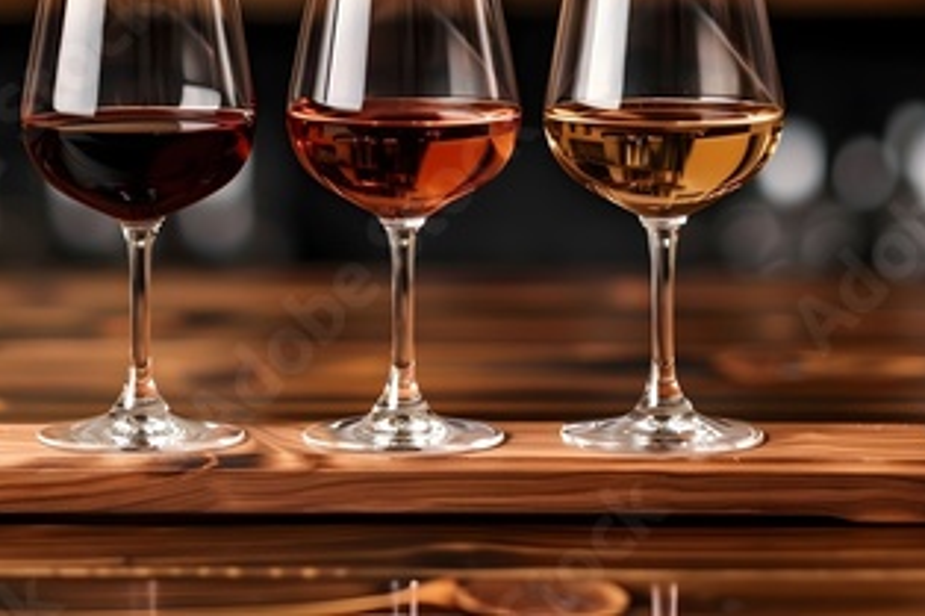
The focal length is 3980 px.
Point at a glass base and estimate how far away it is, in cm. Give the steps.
Position in the image: (402, 434)
Edges: (301, 434), (505, 434)
Size in the image = 505 - 301 = 204 px
Actual size ≈ 7.7 cm
Distance from the camera = focal length * actual size / size in the image = 3980 * 7.7 / 204 = 150.2 cm
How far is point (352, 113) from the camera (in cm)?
150.7
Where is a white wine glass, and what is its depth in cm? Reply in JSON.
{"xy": [664, 122], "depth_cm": 150.1}
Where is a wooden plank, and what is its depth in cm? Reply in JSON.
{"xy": [396, 484], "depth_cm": 143.5}
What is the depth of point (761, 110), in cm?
150.6
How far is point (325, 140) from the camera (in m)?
1.512
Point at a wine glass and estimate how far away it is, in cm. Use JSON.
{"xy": [405, 122], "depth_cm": 150.7}
